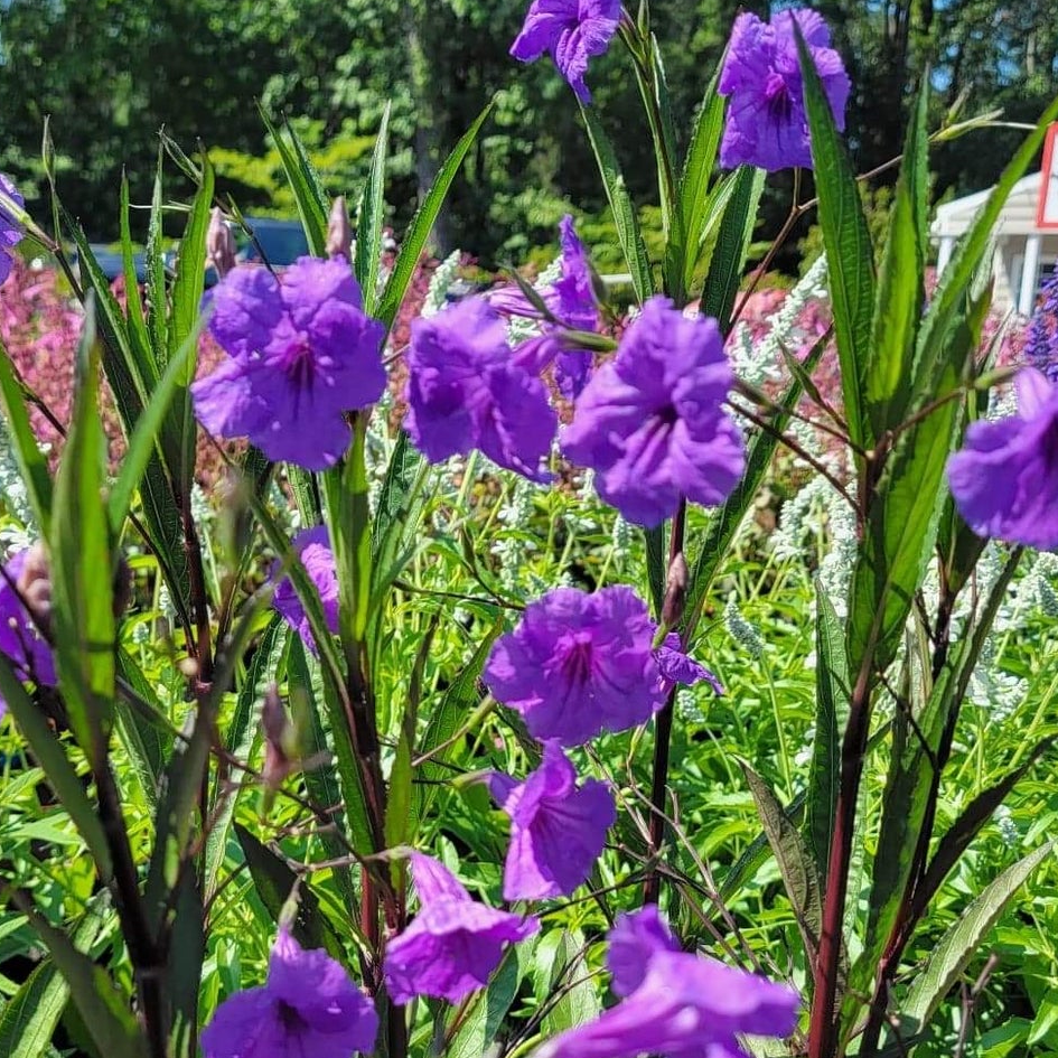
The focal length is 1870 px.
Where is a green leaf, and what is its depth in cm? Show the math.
Pixel: (82, 568)
Opposite edges: (86, 324), (95, 767)
Size in pixels = √((95 − 86)² + (767 − 324)²) = 443 px
Physical size ≈ 8.8 cm
Distance from the camera = focal length × physical size / size in pixels = 1870 × 8.8 / 443 = 37.1 cm
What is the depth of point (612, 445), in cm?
47.1
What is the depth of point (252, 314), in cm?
47.1
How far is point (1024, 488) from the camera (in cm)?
45.0
